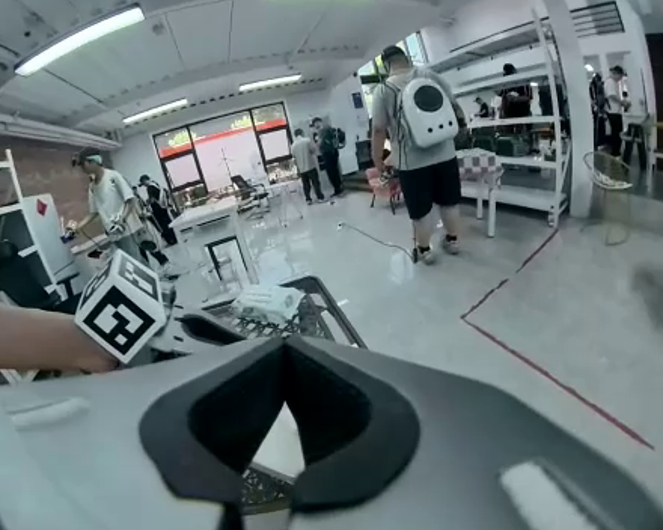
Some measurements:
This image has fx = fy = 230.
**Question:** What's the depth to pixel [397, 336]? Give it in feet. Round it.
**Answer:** ~4 feet

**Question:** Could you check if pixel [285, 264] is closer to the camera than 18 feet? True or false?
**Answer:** true

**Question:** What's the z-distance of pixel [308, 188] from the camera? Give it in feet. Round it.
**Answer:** ~14 feet

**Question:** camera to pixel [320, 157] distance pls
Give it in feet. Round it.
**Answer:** ~13 feet

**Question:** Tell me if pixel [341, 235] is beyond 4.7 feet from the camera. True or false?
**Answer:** true

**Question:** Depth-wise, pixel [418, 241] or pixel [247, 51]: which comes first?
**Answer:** pixel [418, 241]

